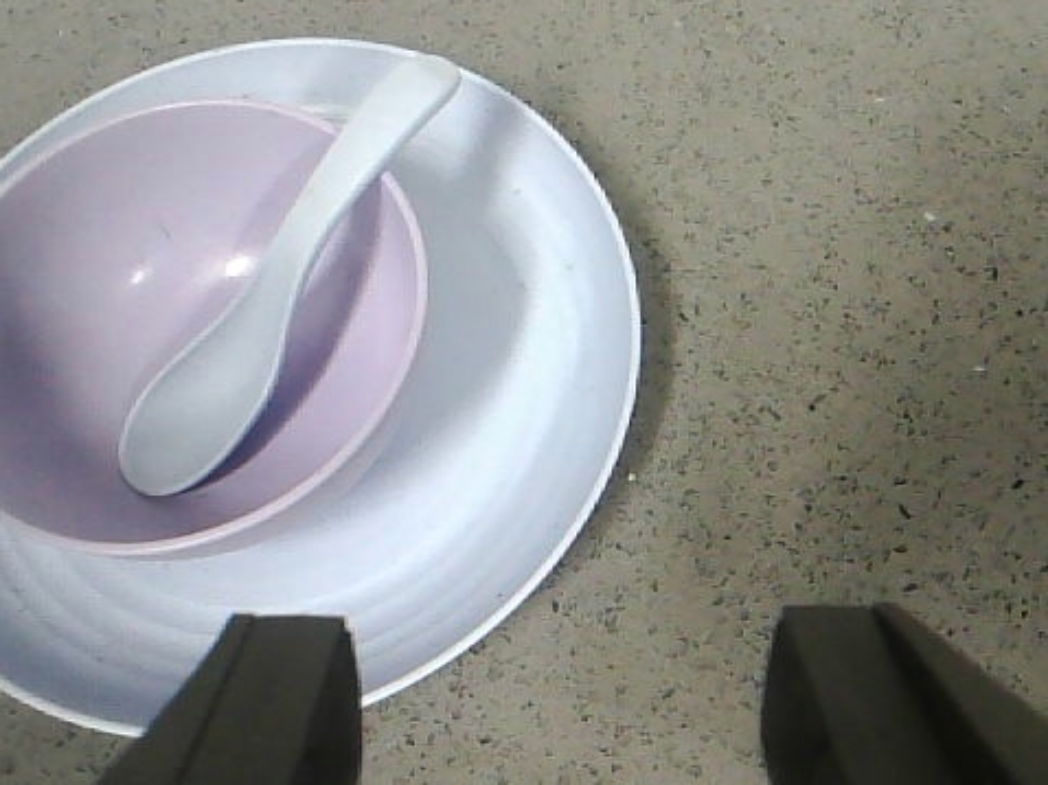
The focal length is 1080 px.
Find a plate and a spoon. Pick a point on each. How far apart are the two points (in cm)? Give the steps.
Plate: at (511, 411), depth ≈ 32.6 cm
Spoon: at (204, 400), depth ≈ 31.9 cm
Gap across the image ≈ 9.0 cm
Depth gap = 32.6 − 31.9 = 0.7 cm
Total distance = √(gap across the image² + depth gap²) = √(9.0² + 0.7²) = 9.0 cm
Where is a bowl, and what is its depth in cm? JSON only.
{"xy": [88, 268], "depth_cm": 33.0}
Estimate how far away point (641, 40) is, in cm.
39.7
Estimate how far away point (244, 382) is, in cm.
31.5
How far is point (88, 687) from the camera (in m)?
0.29
